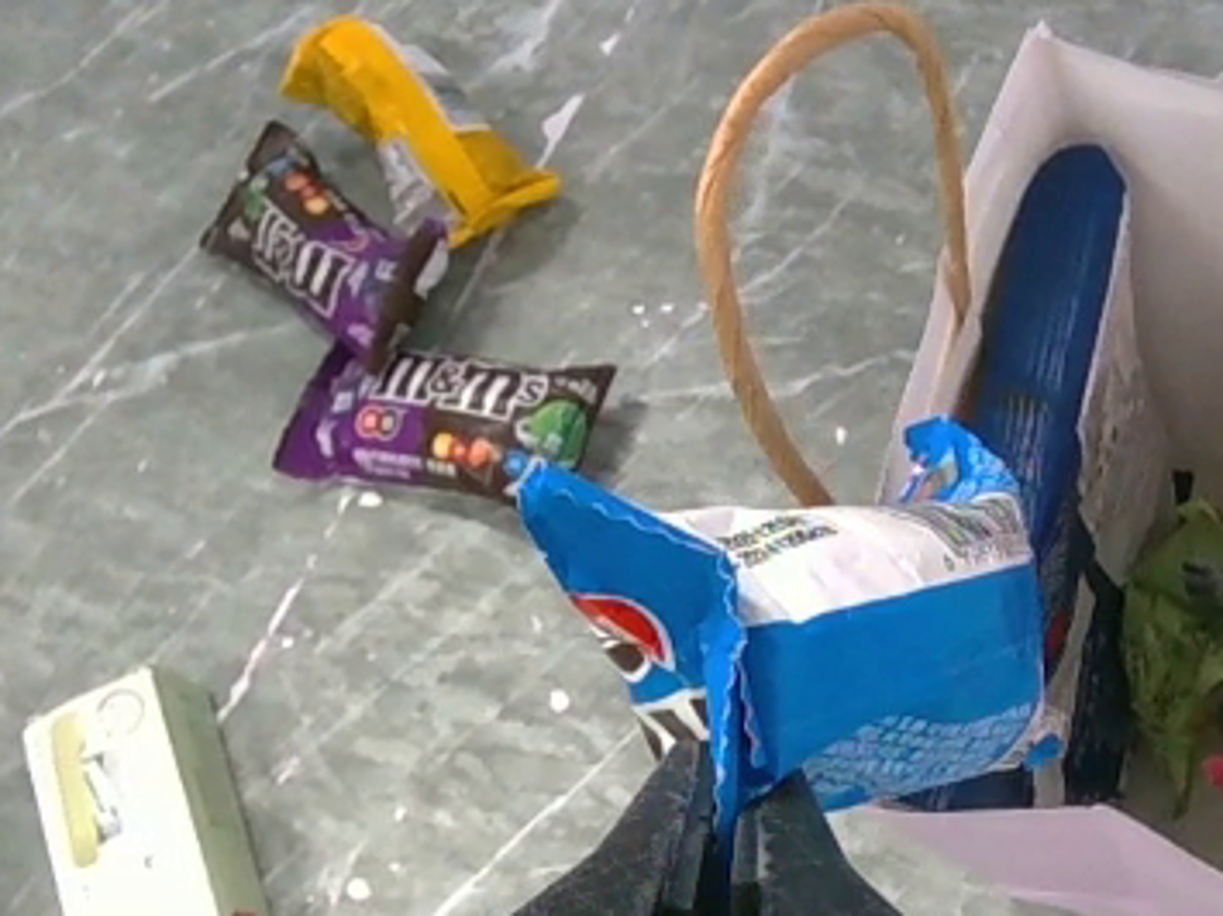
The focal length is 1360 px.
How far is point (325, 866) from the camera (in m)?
0.468
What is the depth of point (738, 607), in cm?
13.2
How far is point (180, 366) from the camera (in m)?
0.539
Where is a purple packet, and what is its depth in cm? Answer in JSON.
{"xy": [418, 421], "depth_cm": 47.4}
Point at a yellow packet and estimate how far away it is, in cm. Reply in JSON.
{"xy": [391, 87], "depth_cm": 49.7}
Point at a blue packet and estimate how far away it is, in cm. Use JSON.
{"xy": [842, 645], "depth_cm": 13.7}
